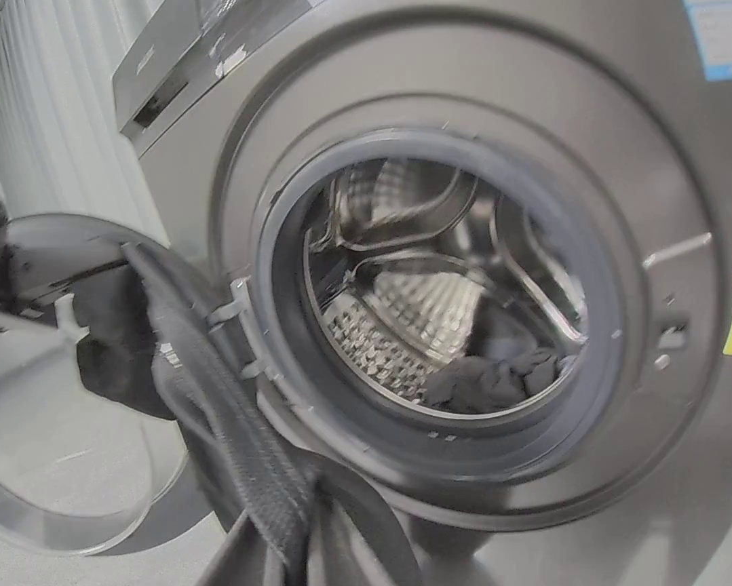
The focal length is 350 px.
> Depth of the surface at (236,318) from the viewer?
Somewhere near 15.1 in.
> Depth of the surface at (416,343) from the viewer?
Somewhere near 26.4 in.
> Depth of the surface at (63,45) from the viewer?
Somewhere near 41.3 in.
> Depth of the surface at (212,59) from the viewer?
Somewhere near 9.8 in.
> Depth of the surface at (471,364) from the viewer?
Somewhere near 17.0 in.
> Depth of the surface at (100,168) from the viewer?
Somewhere near 48.2 in.
